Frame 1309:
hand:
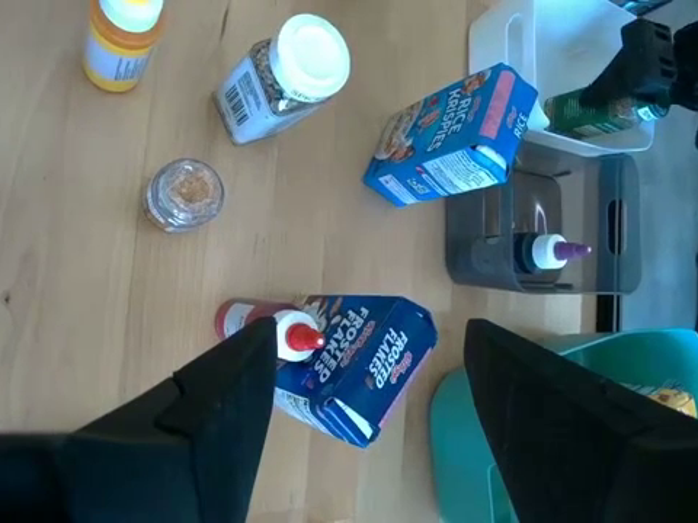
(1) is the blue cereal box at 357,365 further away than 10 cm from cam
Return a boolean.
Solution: True
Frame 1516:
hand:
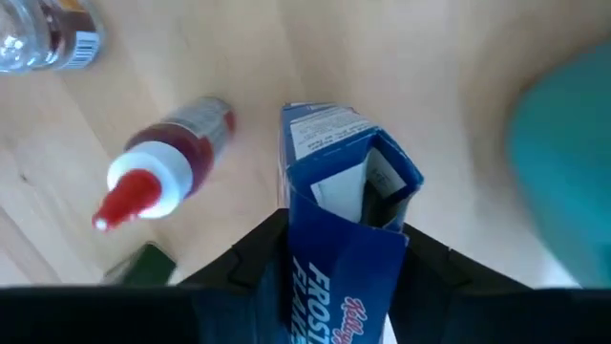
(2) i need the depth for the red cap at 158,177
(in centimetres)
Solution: Roughly 11.2 cm.
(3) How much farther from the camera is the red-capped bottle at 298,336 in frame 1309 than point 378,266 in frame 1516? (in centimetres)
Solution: 18.3 cm.
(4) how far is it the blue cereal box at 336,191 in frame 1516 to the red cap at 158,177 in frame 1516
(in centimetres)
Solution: Roughly 7.0 cm.
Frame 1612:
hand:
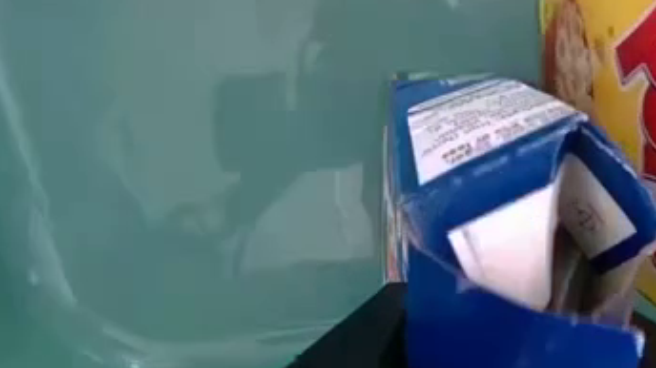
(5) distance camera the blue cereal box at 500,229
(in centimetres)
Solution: Roughly 6.9 cm.
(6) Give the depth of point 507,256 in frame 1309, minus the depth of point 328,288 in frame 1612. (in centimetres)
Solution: 18.0 cm.
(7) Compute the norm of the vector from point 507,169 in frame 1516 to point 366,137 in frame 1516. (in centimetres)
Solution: Roughly 18.8 cm.
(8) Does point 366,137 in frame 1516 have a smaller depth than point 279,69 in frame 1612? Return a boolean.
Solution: True
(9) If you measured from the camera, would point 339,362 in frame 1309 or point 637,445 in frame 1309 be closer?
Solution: Point 637,445 in frame 1309.
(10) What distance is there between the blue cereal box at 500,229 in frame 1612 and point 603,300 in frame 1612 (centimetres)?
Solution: Roughly 1.7 cm.
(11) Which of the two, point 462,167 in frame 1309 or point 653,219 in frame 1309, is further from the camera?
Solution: Point 653,219 in frame 1309.
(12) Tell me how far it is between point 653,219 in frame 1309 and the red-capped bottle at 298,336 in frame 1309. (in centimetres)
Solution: Roughly 266.1 cm.
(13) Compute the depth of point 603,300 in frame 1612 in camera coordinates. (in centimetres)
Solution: Roughly 7.2 cm.
